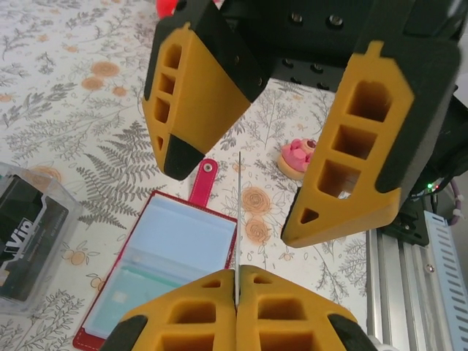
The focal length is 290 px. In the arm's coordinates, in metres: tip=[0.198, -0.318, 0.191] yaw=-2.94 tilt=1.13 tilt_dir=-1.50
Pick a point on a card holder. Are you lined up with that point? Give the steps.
Card holder: at (186, 252)
Spot straight below the gripper: below the picture
Offset right in the picture ≈ -0.005 m
Offset up in the picture ≈ 0.086 m
Picture right, in the arm's axes = (cos(yaw), sin(yaw)) = (cos(-2.94), sin(-2.94)) = (-0.980, -0.200)
Picture up, in the arm's axes = (-sin(yaw), cos(yaw)) = (0.200, -0.980)
Move = offset right · picture right + offset up · picture up = -0.005 · (-0.980, -0.200) + 0.086 · (0.200, -0.980) = (0.022, -0.083) m
New position = tip + move = (0.198, -0.318) + (0.022, -0.083) = (0.220, -0.401) m
Distance to move = √(0.022² + (-0.083)²) = 0.086 m
Lined up (within 0.02 m)? 0.086 ≥ 0.02, so no
